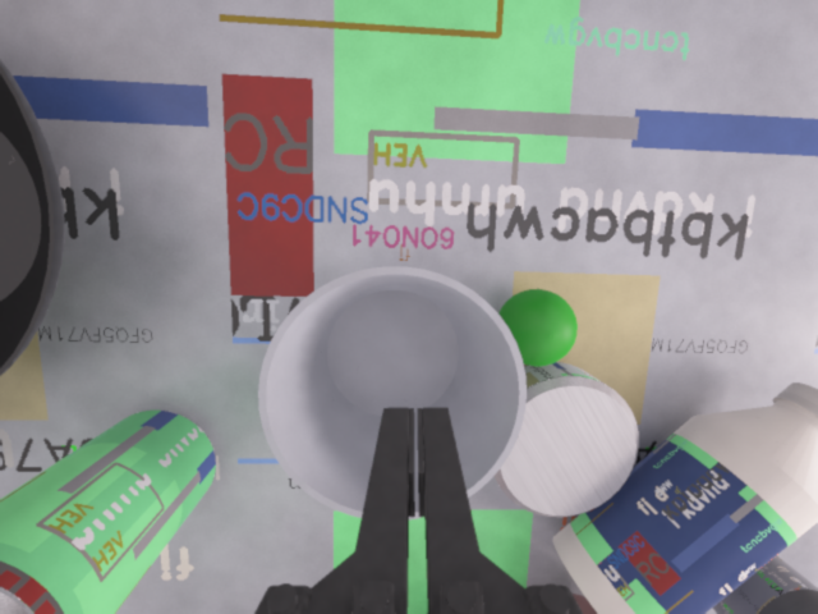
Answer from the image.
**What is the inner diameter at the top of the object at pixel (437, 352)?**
10 cm

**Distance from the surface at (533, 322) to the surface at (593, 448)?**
8 cm

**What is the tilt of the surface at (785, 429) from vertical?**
30 degrees

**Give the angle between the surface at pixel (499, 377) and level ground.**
80 degrees

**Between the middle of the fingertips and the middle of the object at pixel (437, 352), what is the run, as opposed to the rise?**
1 cm

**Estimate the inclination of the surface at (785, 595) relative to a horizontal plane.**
89 degrees

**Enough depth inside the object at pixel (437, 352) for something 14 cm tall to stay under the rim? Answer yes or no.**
no

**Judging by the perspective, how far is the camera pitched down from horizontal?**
81 degrees

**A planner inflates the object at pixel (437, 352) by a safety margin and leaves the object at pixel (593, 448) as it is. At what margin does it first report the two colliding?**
2 cm

